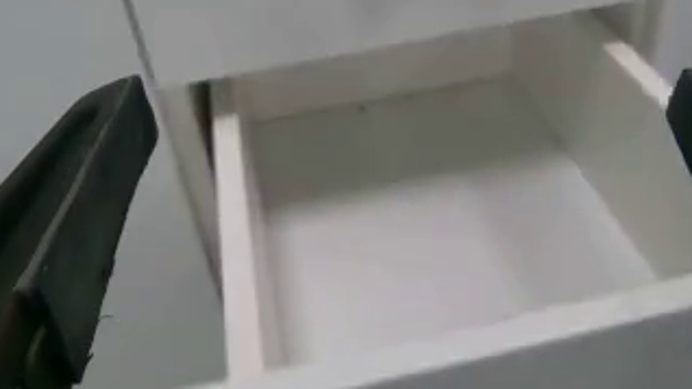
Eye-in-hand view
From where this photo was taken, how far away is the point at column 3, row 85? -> ~45.8 cm
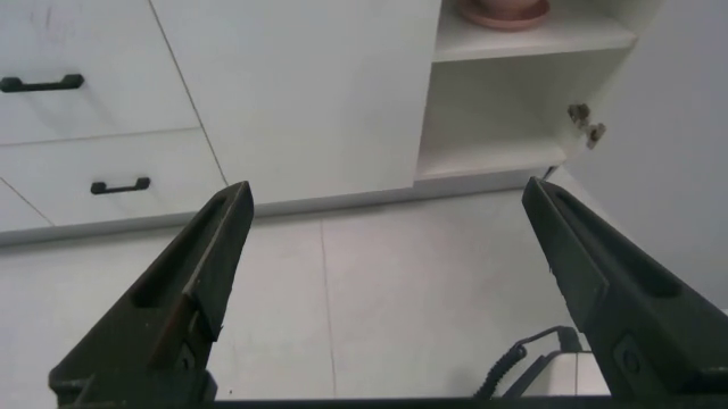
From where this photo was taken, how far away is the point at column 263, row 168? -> ~72.3 cm
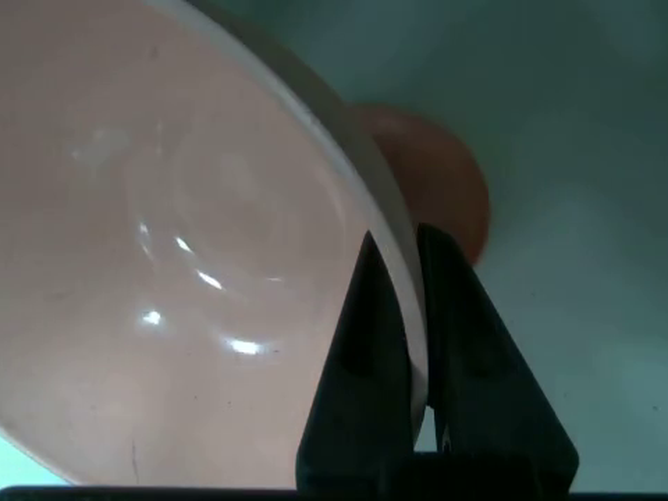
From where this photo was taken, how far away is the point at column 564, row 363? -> ~20.3 cm
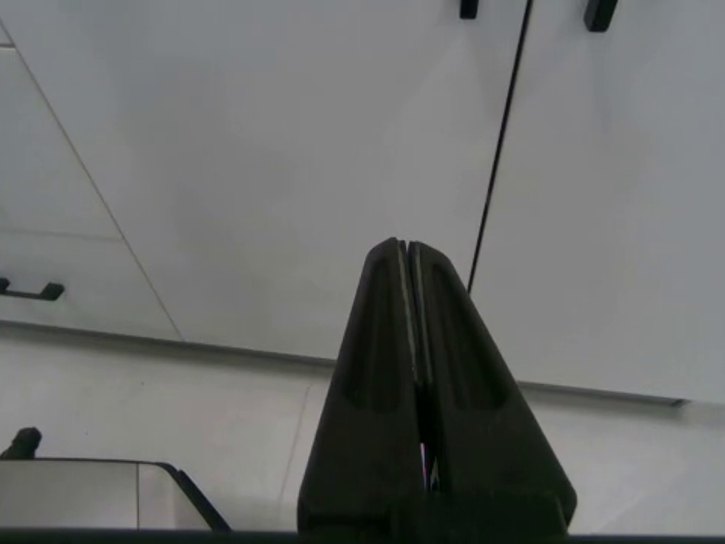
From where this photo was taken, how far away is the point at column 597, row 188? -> ~41.4 cm
